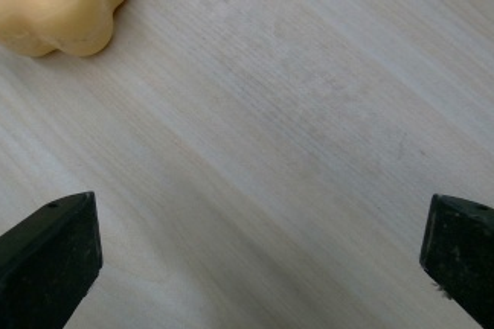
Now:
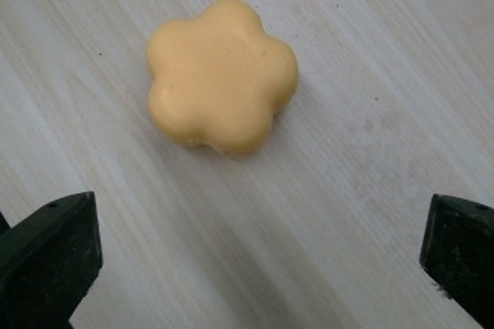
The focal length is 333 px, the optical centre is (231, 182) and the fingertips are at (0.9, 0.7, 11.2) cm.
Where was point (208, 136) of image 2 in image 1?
[30, 23]
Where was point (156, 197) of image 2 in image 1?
[19, 118]
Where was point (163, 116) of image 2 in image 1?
out of view
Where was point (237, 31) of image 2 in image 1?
out of view
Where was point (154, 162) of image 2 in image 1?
[10, 82]
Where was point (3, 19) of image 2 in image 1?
out of view
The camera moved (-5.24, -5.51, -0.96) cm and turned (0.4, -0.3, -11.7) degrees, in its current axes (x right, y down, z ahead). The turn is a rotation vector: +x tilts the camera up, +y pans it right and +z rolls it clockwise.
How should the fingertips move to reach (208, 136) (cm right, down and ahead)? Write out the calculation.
In image 1: (30, 23)
Lens distortion: small
Corrected for the turn = (30, 23) rotated by (-0.4, 0.3, 11.7) degrees = (69, -11)
Shift in y = -11 − 136 = -147 px
Pixels from centre = -11 − 182 = -193 px
Depth = (focal length × move down − pixels from centre × move ahead) ÷ shift = (333 × (-5.51) − (-193) × (-0.96)) ÷ (-147) = (-1834.83 − 185.28) ÷ (-147) = -2020.11 ÷ (-147) = 13.7 cm
Right of the camera = (x − centre x) × depth ÷ focal length = (208 − 231) × 13.7 ÷ 333 = -0.9 cm
Down from the camera = (y − centre y) × depth ÷ focal length = (136 − 182) × 13.7 ÷ 333 = -1.9 cm
Offset = (right, down, depth) − fingertips = (-0.9, -1.9, 13.7) − (0.9, 0.7, 11.2) = (-1.8, -2.6, 2.5) cm
If I closed now, would that point be between the fingertips? no
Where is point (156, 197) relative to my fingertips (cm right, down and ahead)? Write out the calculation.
In image 1: (19, 118)
Lens distortion: small
Corrected for the turn = (19, 118) rotated by (-0.4, 0.3, 11.7) degrees = (39, 79)
Shift in y = 79 − 197 = -118 px
Pixels from centre = 79 − 182 = -103 px
Depth = (focal length × move down − pixels from centre × move ahead) ÷ shift = (333 × (-5.51) − (-103) × (-0.96)) ÷ (-118) = (-1834.83 − 98.88) ÷ (-118) = -1933.71 ÷ (-118) = 16.4 cm
Right of the camera = (x − centre x) × depth ÷ focal length = (156 − 231) × 16.4 ÷ 333 = -3.7 cm
Down from the camera = (y − centre y) × depth ÷ focal length = (197 − 182) × 16.4 ÷ 333 = 0.7 cm
Offset = (right, down, depth) − fingertips = (-3.7, 0.7, 16.4) − (0.9, 0.7, 11.2) = (-4.6, 0.0, 5.2) cm
If I closed now, would that point be between the fingertips? no
